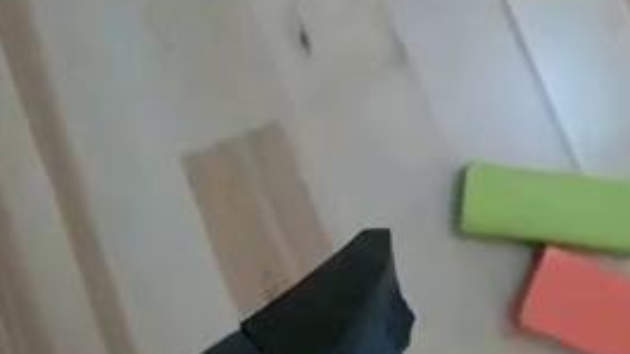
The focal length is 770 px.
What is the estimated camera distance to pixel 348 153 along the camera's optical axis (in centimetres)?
28.0

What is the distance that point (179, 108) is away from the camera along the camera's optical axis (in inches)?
11.29

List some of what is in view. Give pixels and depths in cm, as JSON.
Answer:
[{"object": "lime bar", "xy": [567, 205], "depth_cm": 25.8}]

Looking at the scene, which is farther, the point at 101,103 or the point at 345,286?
the point at 101,103

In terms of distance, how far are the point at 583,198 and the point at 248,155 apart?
0.12 meters

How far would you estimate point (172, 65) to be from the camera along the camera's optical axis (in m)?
0.29

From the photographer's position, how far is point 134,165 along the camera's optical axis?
285 millimetres

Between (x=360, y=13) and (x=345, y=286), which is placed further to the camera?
(x=360, y=13)

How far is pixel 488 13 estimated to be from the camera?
0.928ft

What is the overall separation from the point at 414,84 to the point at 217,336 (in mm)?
112

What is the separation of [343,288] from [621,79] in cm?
22.6

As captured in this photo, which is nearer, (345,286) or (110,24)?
(345,286)

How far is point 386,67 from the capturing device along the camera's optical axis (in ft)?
0.93

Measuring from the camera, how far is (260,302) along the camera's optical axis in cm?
27.6

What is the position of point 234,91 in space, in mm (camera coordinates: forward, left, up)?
(286, 28, 31)

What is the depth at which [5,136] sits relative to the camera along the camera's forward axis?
0.29 m

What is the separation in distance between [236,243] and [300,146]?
0.133 feet

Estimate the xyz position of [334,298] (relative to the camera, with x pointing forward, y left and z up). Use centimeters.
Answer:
(8.4, -0.2, -1.3)
